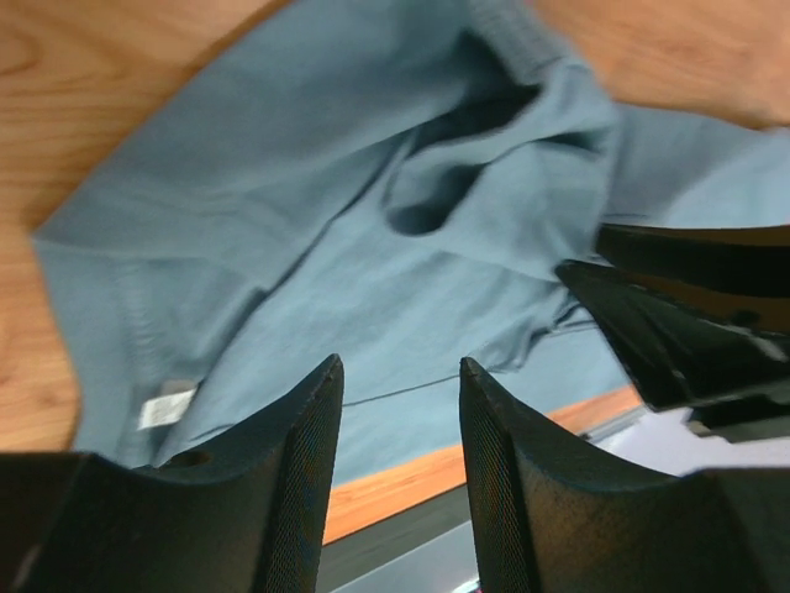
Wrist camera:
Distance of the fabric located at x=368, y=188 from the gripper fingertips (centimetres)? Leave out the unit.
7.8
